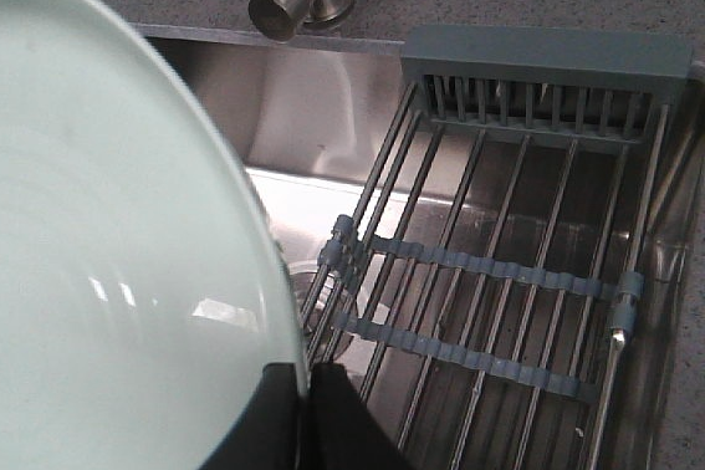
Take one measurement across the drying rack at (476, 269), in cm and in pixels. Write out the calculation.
Physical size ≈ 19.1 cm
Edges: (332, 235), (637, 308)
Apparent size = √((637 − 332)² + (308 − 235)²) = 314 px
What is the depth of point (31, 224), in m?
0.158
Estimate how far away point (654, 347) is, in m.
0.326
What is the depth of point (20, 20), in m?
0.148
